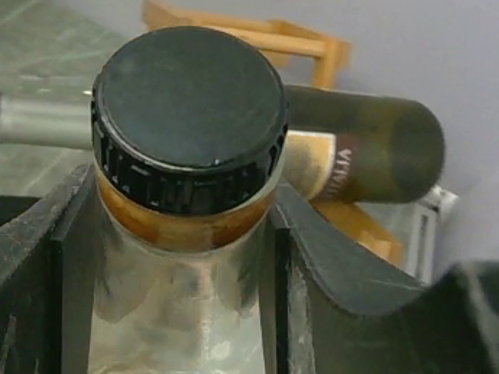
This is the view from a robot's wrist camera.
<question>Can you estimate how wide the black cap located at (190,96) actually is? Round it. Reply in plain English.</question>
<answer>A gripper closing on the black cap located at (190,96) needs an opening of about 1 inch.</answer>
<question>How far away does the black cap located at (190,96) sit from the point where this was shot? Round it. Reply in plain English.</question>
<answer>The distance from the camera to the black cap located at (190,96) is 4 inches.</answer>
